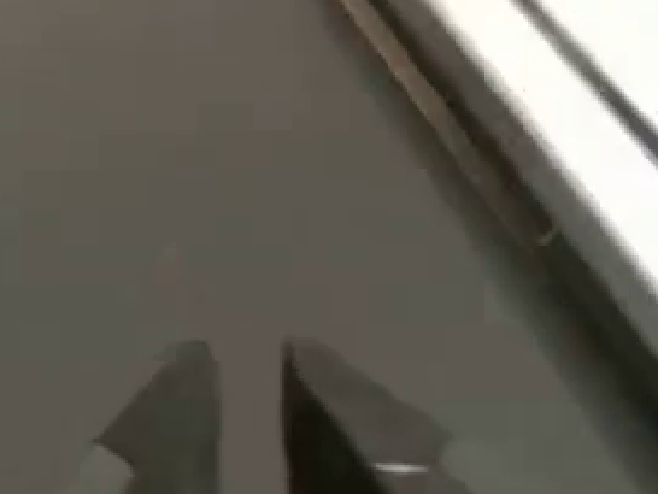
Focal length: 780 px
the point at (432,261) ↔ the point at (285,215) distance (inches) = 2
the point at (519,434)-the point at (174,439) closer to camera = point at (174,439)
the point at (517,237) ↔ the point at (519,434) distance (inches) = 3
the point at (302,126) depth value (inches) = 13
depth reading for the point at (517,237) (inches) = 13
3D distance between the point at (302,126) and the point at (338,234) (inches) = 2
